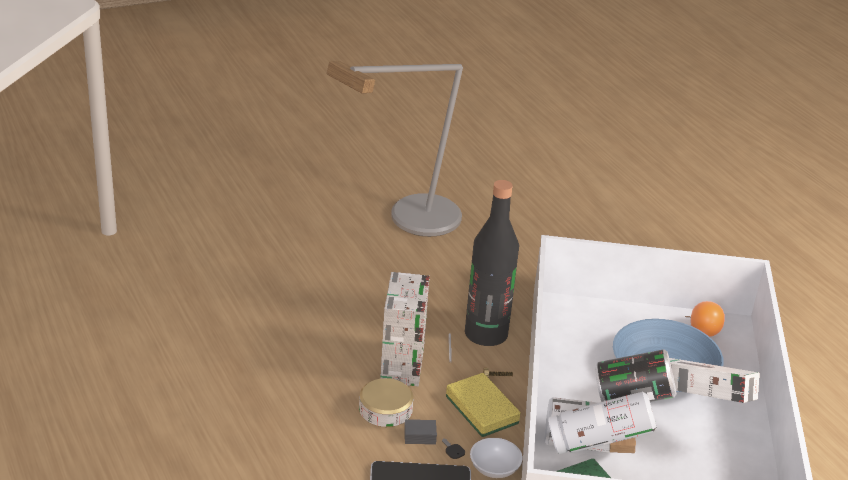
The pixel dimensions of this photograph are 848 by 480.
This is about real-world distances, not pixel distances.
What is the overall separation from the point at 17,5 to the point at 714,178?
4.712 ft

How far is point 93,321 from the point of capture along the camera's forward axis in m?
2.195

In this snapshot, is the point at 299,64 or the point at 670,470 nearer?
the point at 670,470

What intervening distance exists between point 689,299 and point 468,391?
495 mm

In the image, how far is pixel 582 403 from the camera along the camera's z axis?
1.983 metres

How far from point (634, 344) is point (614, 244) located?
0.185 metres

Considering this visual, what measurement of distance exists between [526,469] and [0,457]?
779 mm

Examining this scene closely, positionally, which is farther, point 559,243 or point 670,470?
point 559,243

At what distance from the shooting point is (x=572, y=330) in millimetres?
2253

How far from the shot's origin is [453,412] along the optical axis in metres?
2.061

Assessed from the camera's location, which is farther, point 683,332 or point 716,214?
point 716,214

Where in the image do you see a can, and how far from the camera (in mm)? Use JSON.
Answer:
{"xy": [386, 402], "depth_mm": 2018}

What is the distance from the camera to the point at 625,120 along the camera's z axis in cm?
291.1

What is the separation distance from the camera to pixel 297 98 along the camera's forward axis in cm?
290.1

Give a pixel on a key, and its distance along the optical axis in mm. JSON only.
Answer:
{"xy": [453, 450], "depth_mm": 1983}

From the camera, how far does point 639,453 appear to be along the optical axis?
2.004 m

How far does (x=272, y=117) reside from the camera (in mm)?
2821

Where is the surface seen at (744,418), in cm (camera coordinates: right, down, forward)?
(51.9, 28.9, 208.8)

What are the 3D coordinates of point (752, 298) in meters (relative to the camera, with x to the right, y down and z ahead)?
(0.586, 0.104, 2.300)
